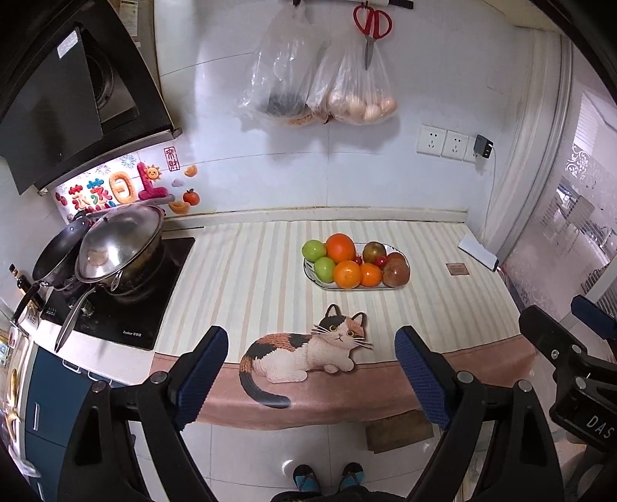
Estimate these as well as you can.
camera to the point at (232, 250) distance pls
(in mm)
The point at (232, 250) is at a depth of 671 millimeters.
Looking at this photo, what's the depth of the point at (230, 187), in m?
Measured from the camera, the point at (230, 187) is 0.673 meters away.
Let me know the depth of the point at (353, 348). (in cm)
The point at (353, 348) sits 45.9 centimeters from the camera.
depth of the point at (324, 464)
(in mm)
From where the picture was taken, the point at (324, 464) is about 800 millimeters away.
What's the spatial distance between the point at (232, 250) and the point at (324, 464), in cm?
From the point at (232, 250) to the point at (324, 464) it is 102.6 centimeters.
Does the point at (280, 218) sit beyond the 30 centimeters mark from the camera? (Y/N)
Y
